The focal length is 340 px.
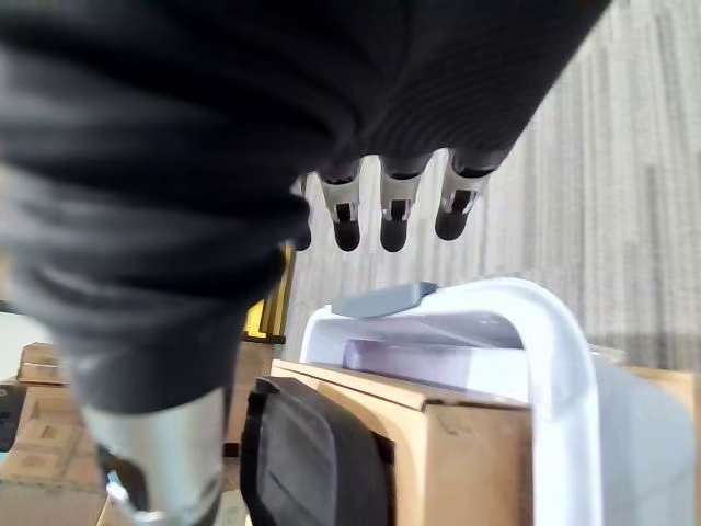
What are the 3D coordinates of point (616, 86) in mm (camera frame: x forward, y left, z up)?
(648, -531, 366)

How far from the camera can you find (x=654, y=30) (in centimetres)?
60.7

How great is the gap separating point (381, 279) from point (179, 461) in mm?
1022

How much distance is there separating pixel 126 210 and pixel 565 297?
0.764 metres

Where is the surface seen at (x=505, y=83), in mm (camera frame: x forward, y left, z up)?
(77, -38, 44)

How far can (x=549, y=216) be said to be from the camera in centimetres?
70.6

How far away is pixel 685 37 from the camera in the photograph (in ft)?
1.857

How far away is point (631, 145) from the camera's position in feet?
2.008

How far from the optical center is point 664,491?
0.786 ft

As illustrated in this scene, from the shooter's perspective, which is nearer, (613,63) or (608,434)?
(608,434)

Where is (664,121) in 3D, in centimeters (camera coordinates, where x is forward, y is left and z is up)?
(57.5, -55.5, 26.8)

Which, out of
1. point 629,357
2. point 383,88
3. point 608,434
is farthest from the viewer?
point 629,357

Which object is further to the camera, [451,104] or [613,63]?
[613,63]

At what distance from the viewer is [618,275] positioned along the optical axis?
592 mm

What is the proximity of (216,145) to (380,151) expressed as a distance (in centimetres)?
6.6

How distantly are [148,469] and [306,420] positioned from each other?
0.375 ft

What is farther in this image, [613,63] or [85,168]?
[613,63]

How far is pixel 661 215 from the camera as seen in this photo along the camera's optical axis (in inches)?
22.00

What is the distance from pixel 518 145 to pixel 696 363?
52.9cm

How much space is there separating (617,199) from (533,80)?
0.712m

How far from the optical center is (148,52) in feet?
0.142

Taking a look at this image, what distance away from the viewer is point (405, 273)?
3.294 ft

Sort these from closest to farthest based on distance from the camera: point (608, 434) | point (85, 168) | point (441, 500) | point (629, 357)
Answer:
point (85, 168), point (441, 500), point (608, 434), point (629, 357)
